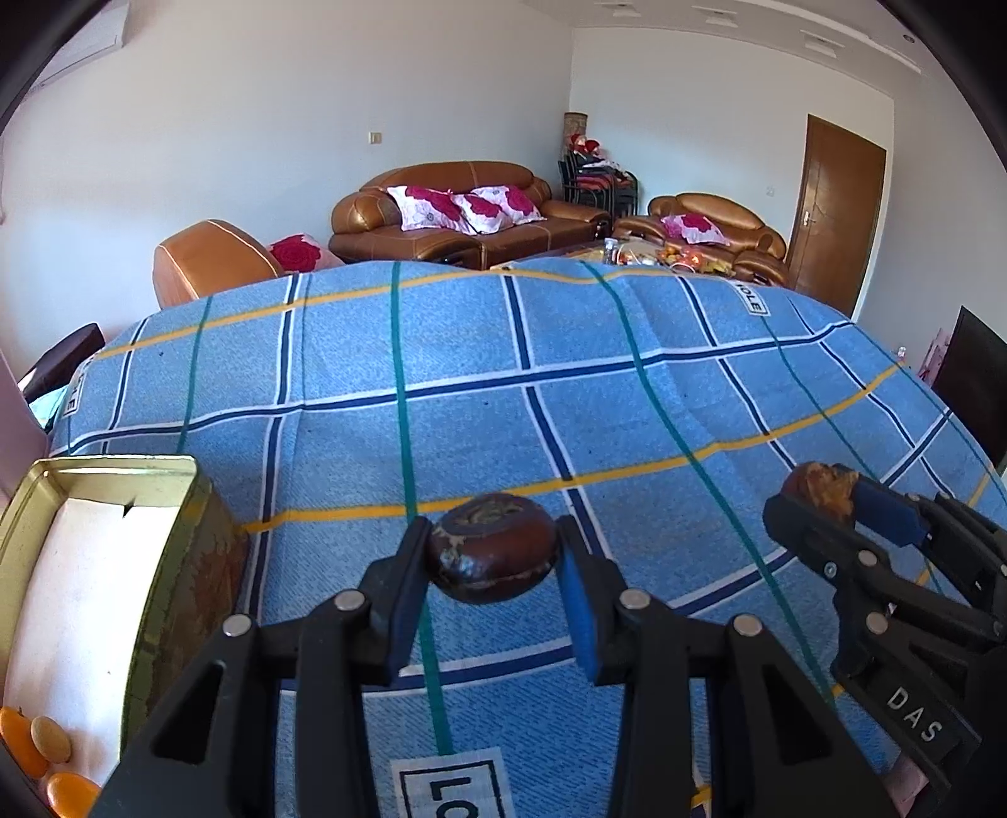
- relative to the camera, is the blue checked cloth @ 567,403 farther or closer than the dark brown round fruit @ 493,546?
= farther
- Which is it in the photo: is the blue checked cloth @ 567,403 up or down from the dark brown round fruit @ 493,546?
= up
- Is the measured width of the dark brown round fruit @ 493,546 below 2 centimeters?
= No
